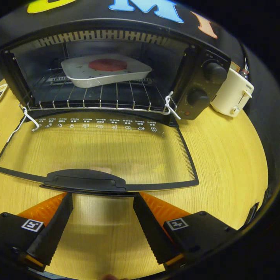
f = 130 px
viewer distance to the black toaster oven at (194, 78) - 150 mm
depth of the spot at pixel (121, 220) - 131 mm
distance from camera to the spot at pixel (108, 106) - 188 mm
